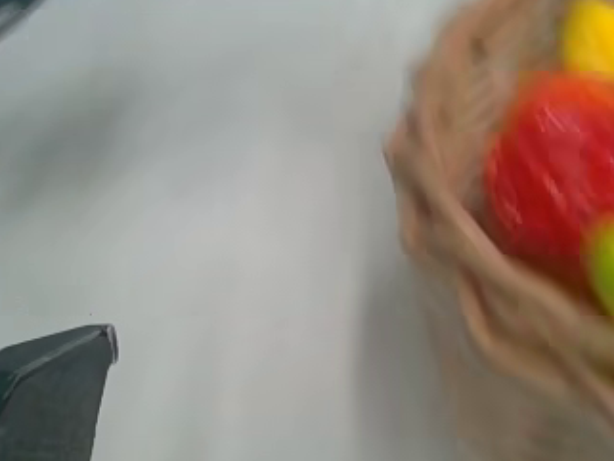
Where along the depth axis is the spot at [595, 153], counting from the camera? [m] 0.171
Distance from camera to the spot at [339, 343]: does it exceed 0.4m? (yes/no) No
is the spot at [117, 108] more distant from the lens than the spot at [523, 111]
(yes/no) Yes
